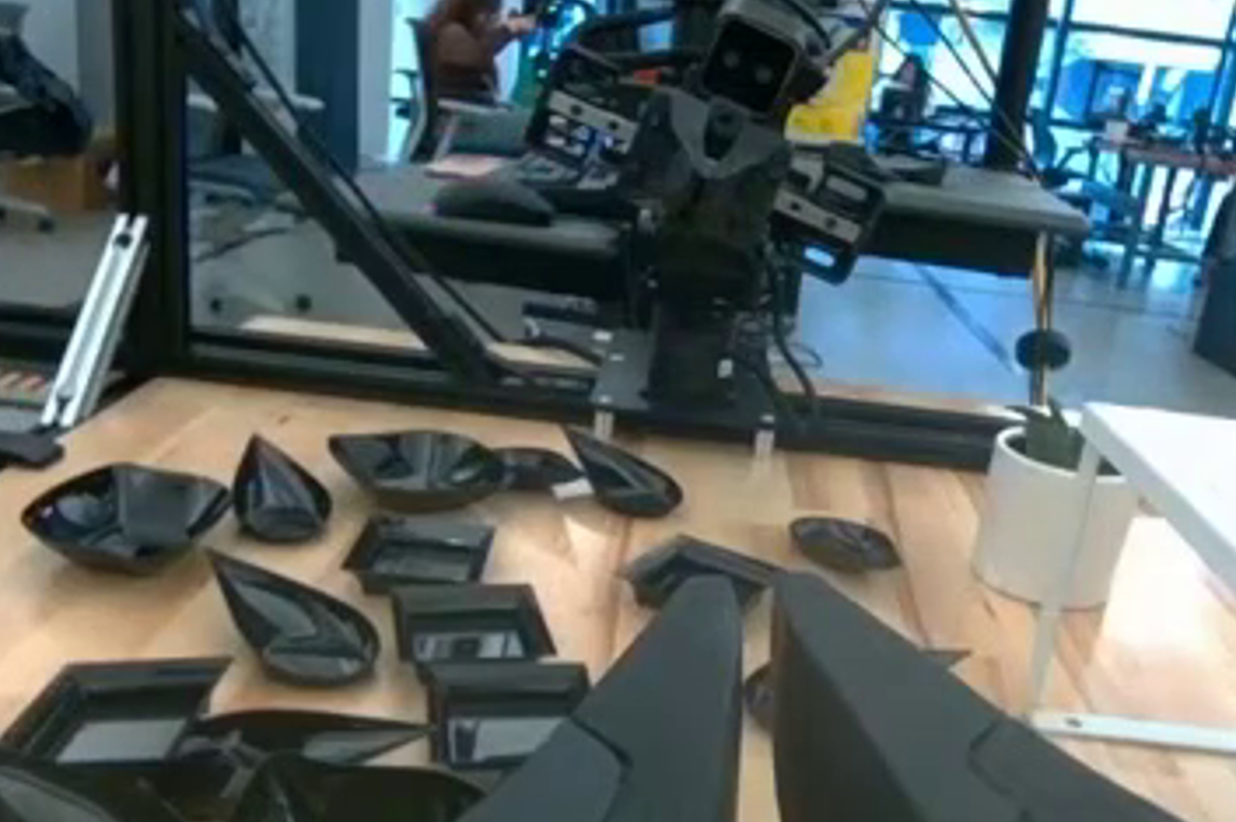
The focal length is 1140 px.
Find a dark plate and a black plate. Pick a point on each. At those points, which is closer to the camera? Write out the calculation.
Dark plate: pixel (316, 641), depth ≈ 45.3 cm
Black plate: pixel (127, 512), depth ≈ 51.7 cm
Compare the depths: 45.3 < 51.7
Closer: dark plate
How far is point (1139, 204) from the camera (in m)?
4.407
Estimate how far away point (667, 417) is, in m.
0.750
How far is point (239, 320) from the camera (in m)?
0.843
